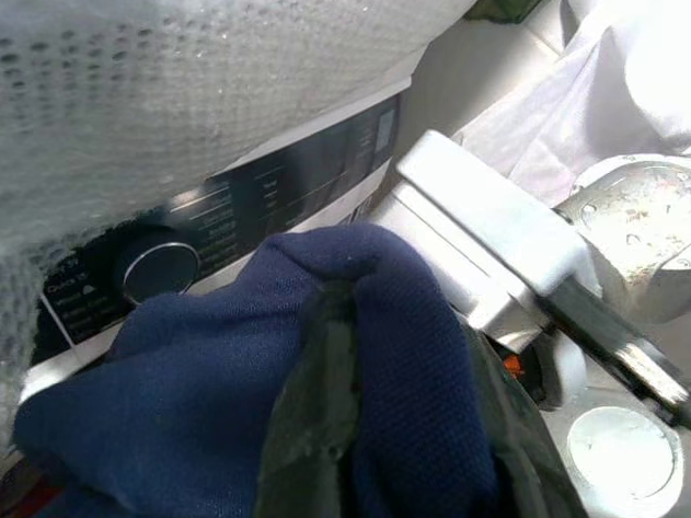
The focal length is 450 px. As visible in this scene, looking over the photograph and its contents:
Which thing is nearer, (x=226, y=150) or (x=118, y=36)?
(x=118, y=36)

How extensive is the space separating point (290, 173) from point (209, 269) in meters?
0.094

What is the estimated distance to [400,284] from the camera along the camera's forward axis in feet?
0.231

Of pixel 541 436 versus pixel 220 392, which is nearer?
pixel 541 436

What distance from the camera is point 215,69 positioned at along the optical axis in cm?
16.8

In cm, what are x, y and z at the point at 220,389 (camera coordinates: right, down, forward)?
(-2.9, 3.0, 10.2)

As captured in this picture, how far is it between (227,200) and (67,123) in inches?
6.11

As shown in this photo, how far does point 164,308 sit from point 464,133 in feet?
1.351

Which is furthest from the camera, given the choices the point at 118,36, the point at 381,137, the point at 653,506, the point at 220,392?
the point at 381,137

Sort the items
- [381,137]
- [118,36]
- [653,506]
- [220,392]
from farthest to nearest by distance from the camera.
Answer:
1. [381,137]
2. [653,506]
3. [118,36]
4. [220,392]

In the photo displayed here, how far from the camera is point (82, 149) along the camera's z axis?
155mm

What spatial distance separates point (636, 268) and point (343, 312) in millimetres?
102

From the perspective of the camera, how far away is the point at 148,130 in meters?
0.170

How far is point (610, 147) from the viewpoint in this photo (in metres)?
0.391

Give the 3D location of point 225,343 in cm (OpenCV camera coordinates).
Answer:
(-2.8, 2.0, 10.5)

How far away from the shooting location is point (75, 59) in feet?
0.417

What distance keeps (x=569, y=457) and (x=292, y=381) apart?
23.8cm

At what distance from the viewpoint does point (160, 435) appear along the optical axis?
10.4 centimetres

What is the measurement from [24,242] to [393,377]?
17.7 cm

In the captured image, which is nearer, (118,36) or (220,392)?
(220,392)

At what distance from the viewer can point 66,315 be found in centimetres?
24.5

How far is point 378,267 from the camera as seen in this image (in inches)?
3.18

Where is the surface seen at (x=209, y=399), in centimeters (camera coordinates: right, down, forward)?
(-3.1, 3.2, 10.3)
